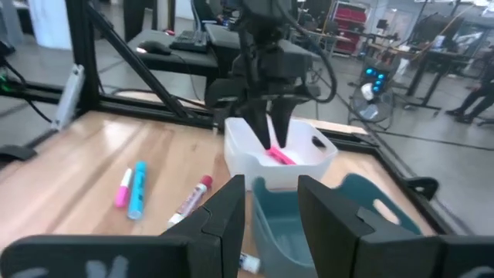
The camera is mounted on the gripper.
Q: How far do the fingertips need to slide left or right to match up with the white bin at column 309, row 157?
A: Right: 122 millimetres
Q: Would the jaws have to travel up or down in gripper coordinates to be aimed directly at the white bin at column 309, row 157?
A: Down
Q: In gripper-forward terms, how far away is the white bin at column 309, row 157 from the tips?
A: 393 millimetres
